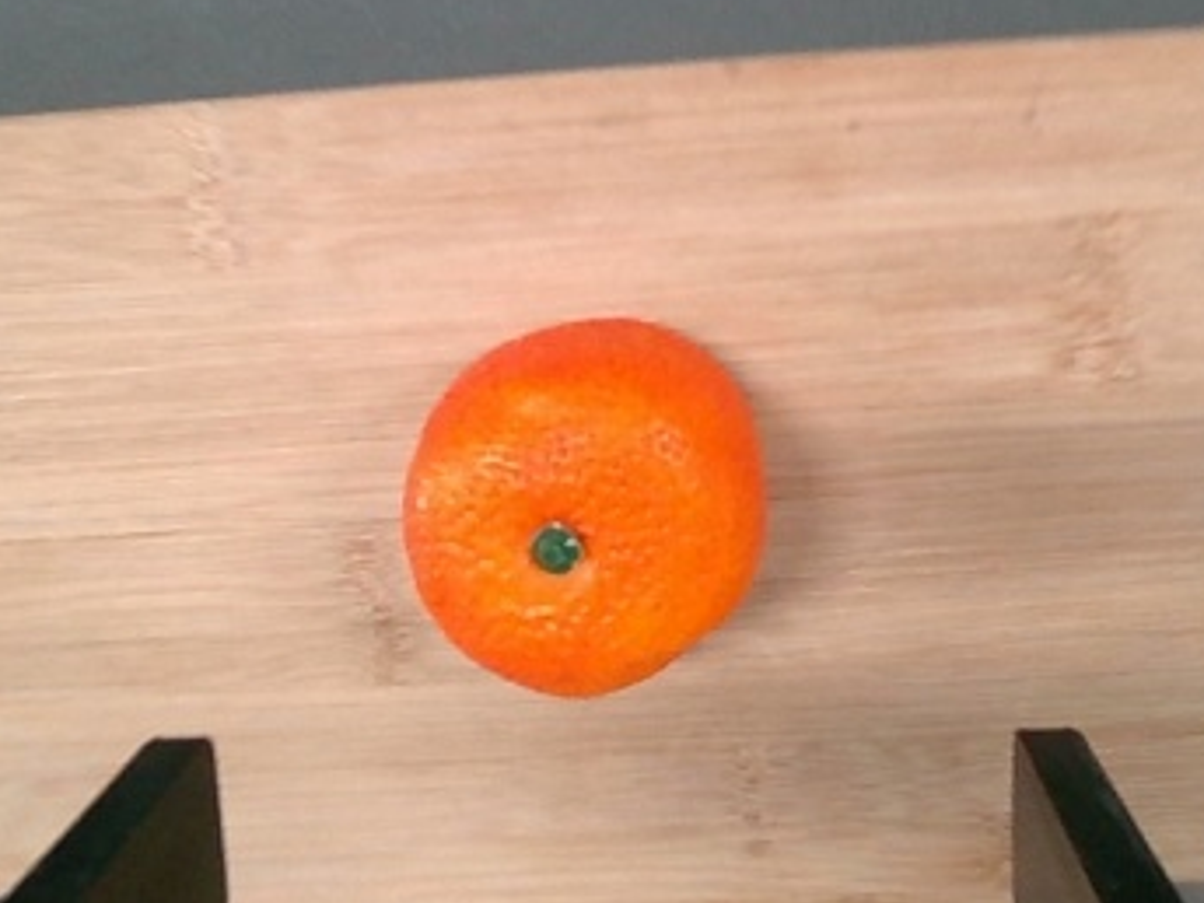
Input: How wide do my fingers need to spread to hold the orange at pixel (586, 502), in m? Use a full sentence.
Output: The orange at pixel (586, 502) is roughly 0.065 meters across.
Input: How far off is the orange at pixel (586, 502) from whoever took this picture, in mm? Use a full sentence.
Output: From where the picture was taken, the orange at pixel (586, 502) is about 237 millimeters away.
